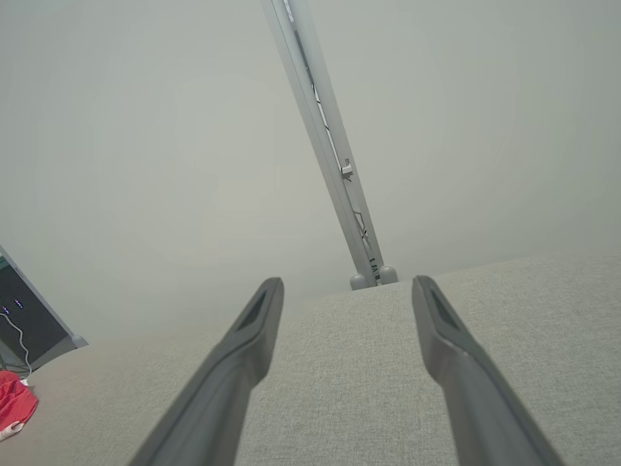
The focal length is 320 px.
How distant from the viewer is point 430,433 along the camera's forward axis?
226 millimetres

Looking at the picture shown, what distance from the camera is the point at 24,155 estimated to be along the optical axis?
0.83m

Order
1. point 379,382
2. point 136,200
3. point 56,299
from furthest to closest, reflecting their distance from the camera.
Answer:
point 56,299, point 136,200, point 379,382

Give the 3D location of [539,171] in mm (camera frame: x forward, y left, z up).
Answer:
(572, -438, 119)

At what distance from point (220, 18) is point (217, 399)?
70.3 cm

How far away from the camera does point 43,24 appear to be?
0.68 meters

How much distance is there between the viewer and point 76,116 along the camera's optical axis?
0.76 metres

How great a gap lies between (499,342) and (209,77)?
2.192 ft

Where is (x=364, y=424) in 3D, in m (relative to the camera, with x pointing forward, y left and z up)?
(0.252, -0.043, -0.152)

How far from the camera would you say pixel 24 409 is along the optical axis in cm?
47.0

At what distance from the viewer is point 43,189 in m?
0.87

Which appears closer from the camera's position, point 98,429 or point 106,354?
point 98,429

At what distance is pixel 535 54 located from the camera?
0.50 metres

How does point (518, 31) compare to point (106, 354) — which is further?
point (106, 354)

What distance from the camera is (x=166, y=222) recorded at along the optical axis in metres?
0.83

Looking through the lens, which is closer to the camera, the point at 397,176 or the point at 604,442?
the point at 604,442

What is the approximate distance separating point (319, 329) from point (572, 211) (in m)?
0.57

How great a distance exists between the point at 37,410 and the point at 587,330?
67.8 cm

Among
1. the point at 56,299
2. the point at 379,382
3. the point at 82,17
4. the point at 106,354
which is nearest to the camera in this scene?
the point at 379,382

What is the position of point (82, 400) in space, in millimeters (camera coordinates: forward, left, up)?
(447, 302, -223)

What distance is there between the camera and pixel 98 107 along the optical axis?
2.408 feet

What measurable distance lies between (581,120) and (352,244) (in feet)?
1.64

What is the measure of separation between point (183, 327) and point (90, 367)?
153mm
